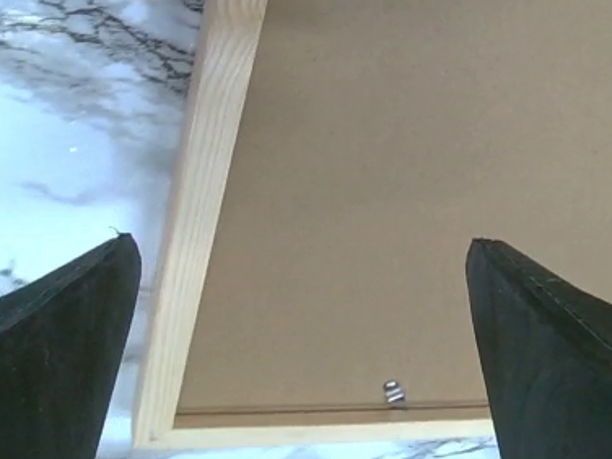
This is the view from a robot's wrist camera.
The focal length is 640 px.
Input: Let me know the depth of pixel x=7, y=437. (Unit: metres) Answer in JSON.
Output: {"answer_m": 0.091}
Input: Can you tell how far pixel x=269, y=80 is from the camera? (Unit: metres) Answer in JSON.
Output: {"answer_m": 0.201}
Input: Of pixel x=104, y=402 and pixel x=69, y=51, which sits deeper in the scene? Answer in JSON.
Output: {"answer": "pixel x=69, y=51"}
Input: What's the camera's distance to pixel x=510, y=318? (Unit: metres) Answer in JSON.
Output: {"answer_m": 0.116}
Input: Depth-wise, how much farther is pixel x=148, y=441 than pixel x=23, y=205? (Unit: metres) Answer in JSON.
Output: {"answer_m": 0.060}
